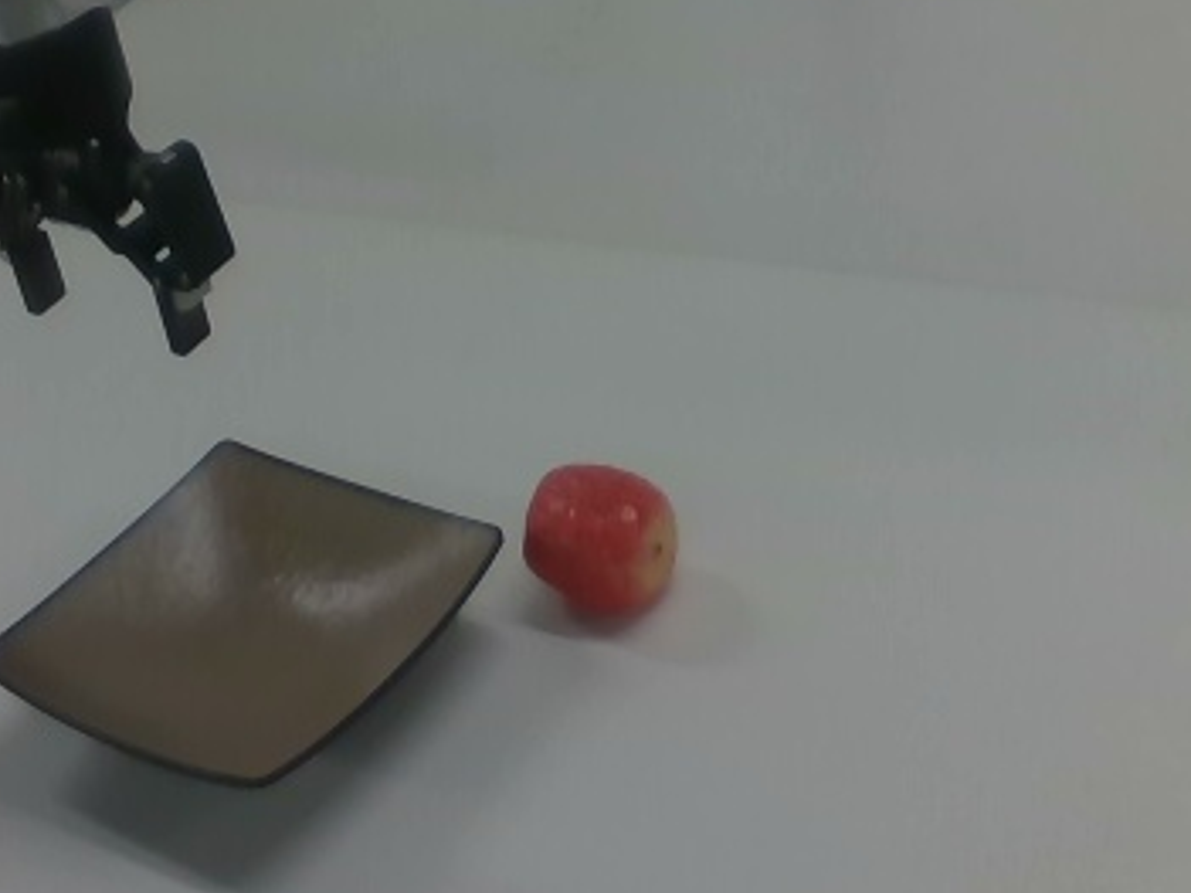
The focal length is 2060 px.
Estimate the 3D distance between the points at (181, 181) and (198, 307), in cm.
7.0
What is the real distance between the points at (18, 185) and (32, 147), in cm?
4.8
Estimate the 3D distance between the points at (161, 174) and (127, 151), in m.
0.033
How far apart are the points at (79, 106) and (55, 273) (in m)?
0.143
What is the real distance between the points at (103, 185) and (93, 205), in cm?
1.1
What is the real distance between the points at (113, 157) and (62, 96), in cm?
3.8
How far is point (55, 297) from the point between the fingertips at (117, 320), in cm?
4.3
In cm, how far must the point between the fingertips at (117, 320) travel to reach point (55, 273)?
4.5
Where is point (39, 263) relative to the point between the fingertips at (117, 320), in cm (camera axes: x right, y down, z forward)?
-3.8, -2.7, 1.1
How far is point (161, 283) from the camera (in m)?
0.902
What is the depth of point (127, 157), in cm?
88.2
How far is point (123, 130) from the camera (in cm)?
88.3
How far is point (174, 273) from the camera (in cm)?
90.2
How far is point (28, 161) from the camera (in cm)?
90.8
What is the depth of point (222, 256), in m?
0.898
